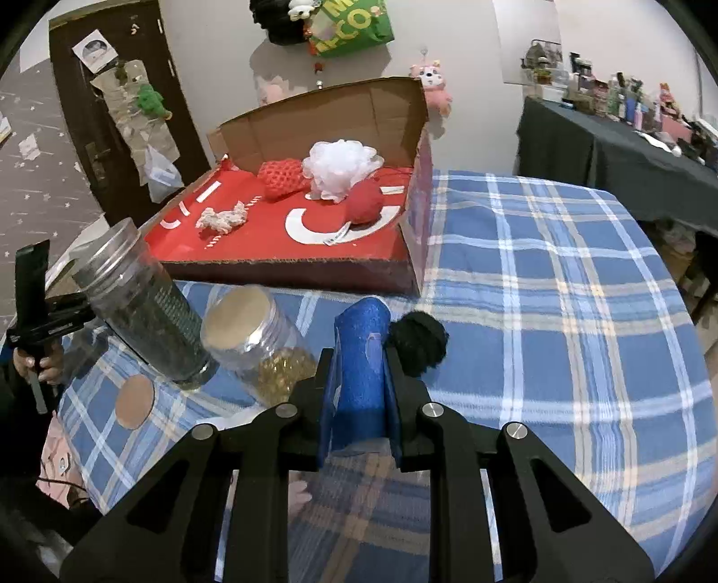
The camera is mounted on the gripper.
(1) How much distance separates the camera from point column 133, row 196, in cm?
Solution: 105.1 centimetres
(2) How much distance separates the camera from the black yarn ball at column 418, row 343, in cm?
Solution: 14.3 centimetres
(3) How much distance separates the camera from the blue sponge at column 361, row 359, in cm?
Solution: 10.6 centimetres
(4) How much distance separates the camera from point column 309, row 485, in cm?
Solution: 11.9 centimetres
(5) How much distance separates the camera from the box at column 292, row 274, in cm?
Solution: 21.0 centimetres
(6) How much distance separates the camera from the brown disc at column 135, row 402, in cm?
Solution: 16.7 centimetres
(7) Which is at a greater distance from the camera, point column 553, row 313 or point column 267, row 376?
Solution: point column 553, row 313
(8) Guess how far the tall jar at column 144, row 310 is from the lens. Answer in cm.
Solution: 13.2 centimetres
